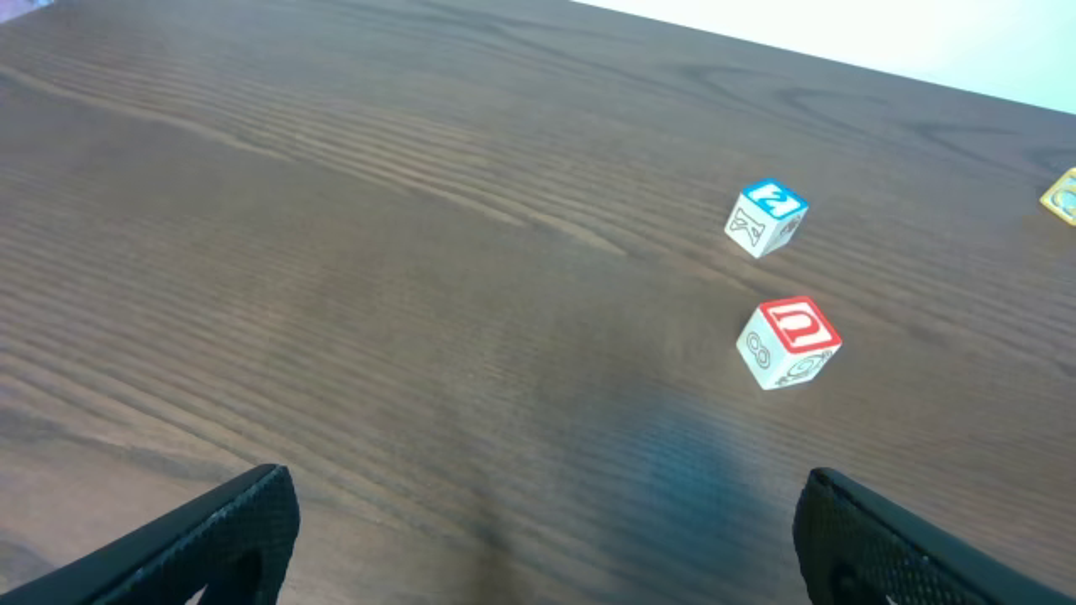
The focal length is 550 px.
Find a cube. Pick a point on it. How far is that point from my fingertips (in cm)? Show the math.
Where the fingertips would meet: at (536, 496), depth ≈ 9.5 cm
Cube: at (791, 338), depth ≈ 24.6 cm
Forward = object depth − fingertip depth = 24.6 − 9.5 = 15.1 cm
Right of the fingertips ≈ 11.3 cm
Down from the fingertips ≈ -1.8 cm
Straight-line distance = √(forward² + right² + down²) = √(15.1² + 11.3² + (-1.8)²) = 18.9 cm
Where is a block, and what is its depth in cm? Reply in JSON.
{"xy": [1051, 200], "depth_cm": 38.8}
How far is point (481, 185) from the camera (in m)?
0.34
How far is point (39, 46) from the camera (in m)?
0.41
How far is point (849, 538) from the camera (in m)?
0.08
